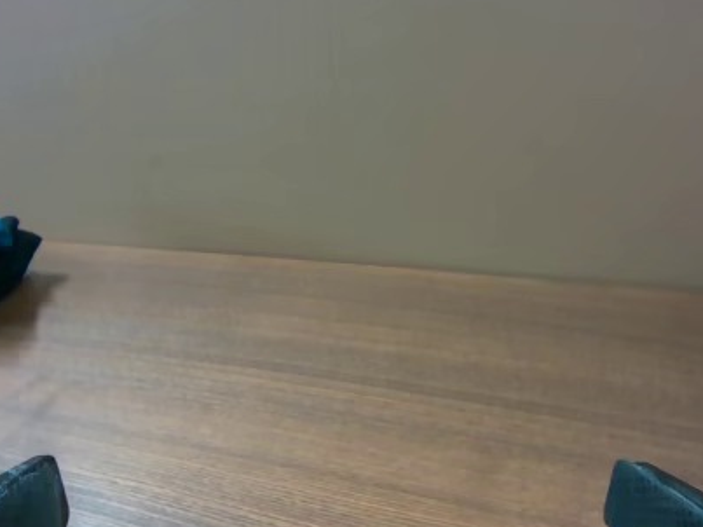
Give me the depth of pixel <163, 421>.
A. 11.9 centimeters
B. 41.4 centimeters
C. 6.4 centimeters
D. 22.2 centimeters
B
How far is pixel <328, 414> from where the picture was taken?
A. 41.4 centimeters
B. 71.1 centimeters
A
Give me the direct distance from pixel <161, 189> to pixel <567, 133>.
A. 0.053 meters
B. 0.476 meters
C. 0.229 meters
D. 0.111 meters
B
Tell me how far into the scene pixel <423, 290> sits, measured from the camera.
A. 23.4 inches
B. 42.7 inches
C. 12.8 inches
A
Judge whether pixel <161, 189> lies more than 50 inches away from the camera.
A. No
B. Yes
A
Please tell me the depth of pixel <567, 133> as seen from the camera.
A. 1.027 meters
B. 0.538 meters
B
